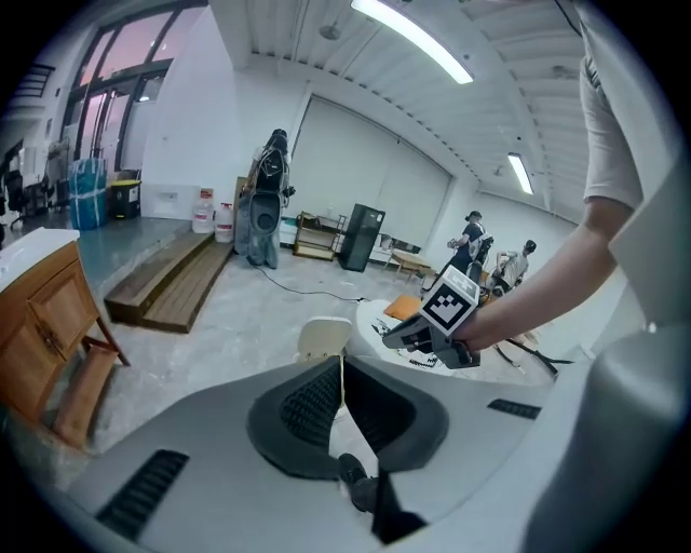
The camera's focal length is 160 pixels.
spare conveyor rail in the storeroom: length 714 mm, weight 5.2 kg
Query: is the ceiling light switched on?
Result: Yes, it's lit.
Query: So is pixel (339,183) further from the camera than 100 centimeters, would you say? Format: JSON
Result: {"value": true}
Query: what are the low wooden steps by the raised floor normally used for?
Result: Stepping between floor levels
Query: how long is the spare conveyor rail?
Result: The spare conveyor rail is 714 mm long.
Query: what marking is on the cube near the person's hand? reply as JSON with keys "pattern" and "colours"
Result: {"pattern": "square fiducial-style marker", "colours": ["black", "white"]}
